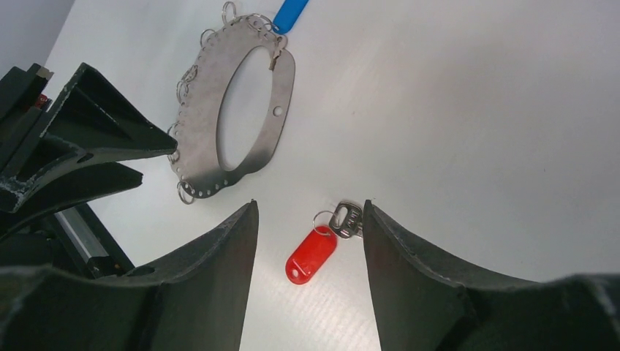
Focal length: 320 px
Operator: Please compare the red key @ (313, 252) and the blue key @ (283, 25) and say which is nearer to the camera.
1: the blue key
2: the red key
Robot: 2: the red key
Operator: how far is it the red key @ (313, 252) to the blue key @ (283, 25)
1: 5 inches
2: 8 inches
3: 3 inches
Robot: 2: 8 inches
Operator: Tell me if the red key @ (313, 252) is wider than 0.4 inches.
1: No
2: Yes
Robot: 2: Yes
